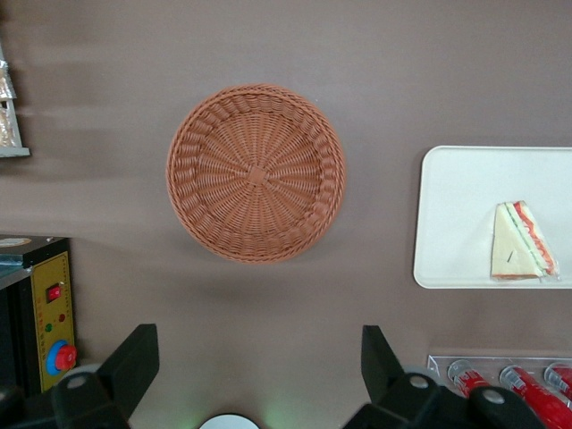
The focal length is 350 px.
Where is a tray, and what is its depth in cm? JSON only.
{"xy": [466, 180], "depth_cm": 62.7}
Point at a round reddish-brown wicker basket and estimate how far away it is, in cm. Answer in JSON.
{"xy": [256, 165], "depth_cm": 60.6}
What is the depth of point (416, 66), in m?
0.592
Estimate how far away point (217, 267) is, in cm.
65.2
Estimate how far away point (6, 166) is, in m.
0.612
